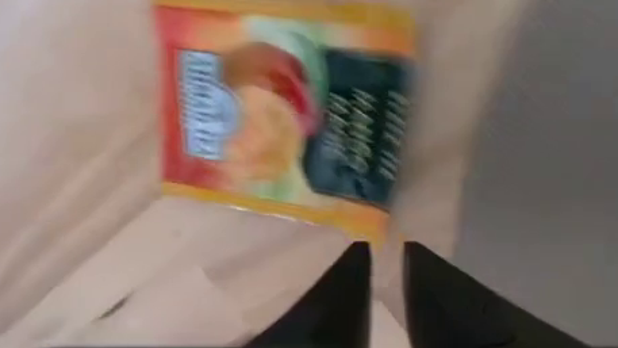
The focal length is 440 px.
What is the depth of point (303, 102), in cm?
12.6
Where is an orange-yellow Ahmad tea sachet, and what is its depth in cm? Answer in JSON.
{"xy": [286, 73], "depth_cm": 12.5}
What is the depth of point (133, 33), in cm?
13.2
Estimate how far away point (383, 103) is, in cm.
12.1
